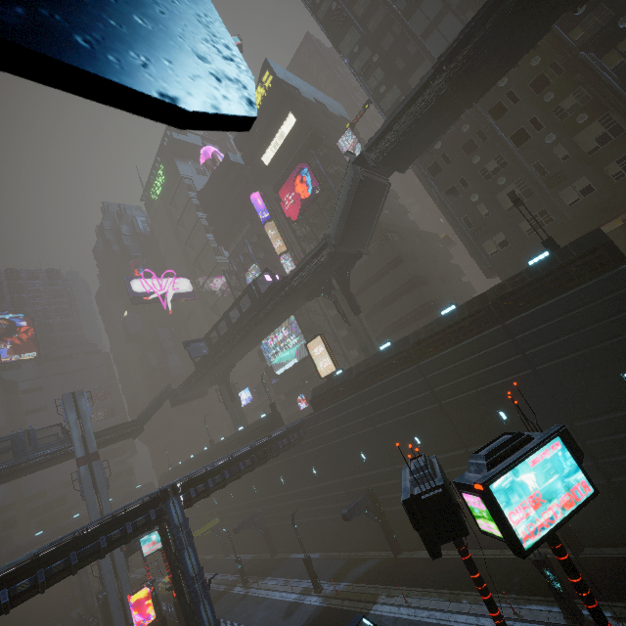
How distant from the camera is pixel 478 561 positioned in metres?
19.1

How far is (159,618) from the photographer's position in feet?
87.5

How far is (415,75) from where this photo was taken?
30719mm

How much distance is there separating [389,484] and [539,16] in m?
31.6

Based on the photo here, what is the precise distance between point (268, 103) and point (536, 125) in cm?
3546

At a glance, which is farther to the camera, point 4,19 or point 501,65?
point 501,65

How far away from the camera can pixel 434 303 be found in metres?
33.7

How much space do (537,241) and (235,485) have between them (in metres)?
42.6

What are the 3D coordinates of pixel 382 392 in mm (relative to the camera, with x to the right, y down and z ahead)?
(5286, 6025, 23656)

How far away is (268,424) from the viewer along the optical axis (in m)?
34.7

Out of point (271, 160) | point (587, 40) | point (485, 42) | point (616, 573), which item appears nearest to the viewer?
point (616, 573)

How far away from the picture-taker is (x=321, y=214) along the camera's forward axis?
41.3 m

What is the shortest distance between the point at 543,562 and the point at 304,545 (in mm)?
25276

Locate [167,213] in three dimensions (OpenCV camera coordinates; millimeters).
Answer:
(-36400, -24879, 78438)

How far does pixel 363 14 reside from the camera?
110 ft

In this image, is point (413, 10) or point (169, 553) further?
point (413, 10)

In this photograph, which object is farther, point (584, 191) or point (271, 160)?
point (271, 160)

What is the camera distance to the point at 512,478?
22.7ft

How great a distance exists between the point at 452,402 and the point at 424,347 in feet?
12.9

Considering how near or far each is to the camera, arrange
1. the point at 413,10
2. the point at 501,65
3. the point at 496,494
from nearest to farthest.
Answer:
the point at 496,494
the point at 501,65
the point at 413,10

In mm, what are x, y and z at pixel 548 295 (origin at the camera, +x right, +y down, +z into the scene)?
(12483, -908, 16609)

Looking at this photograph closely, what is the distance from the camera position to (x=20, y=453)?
34.8 meters

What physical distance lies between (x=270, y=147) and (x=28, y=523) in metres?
103
